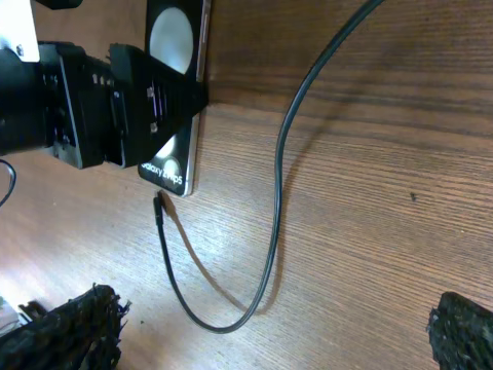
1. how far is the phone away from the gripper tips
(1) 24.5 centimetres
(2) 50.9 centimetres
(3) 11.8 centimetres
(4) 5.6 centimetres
(1) 24.5 centimetres
